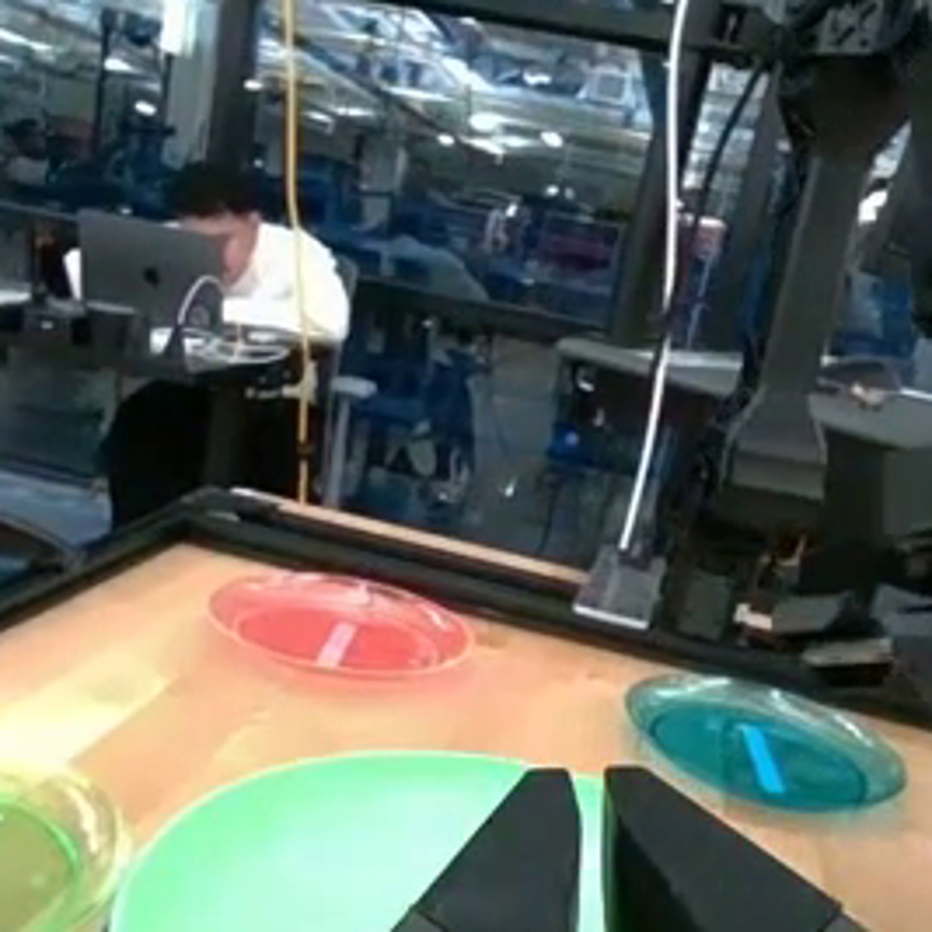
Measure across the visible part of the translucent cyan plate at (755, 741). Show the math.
Real size ≈ 15.0 cm
Opposite edges: (630, 713), (901, 780)
Size in pixels = √((901 - 630)² + (780 - 713)²) = 279 px
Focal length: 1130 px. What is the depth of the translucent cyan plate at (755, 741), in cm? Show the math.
Depth = focal length · real size / size in pixels = 1130 · 15.0 / 279 = 60.8 cm
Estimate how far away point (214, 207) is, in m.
2.349
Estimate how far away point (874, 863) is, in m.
0.524
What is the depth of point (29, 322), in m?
1.943
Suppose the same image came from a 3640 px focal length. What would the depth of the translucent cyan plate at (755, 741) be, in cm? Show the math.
Depth = focal length · real size / size in pixels = 3640 · 15.0 / 279 = 195.7 cm
